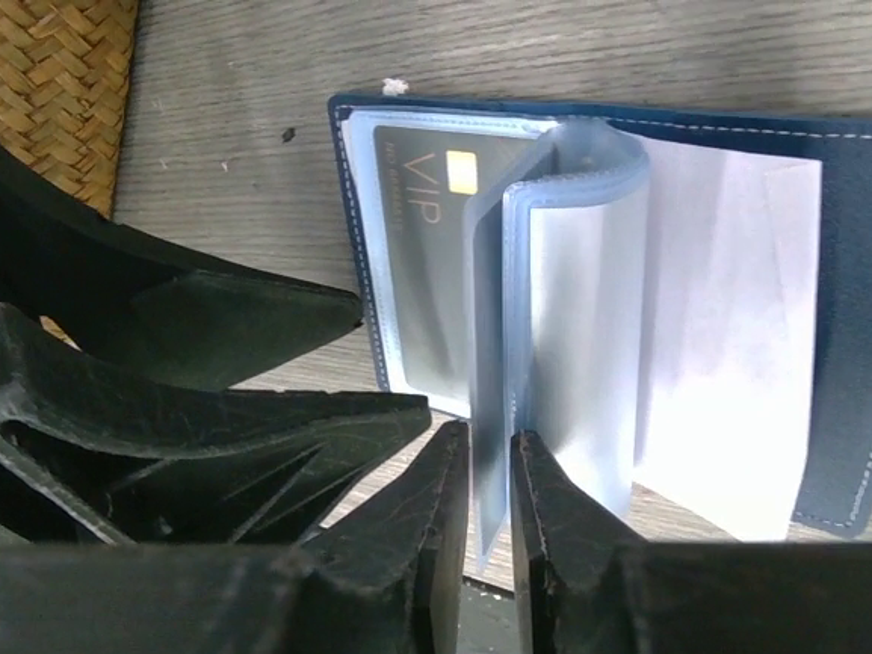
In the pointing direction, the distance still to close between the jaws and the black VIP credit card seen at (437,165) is 69 mm.
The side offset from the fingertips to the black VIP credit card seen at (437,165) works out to 14 mm to the left.
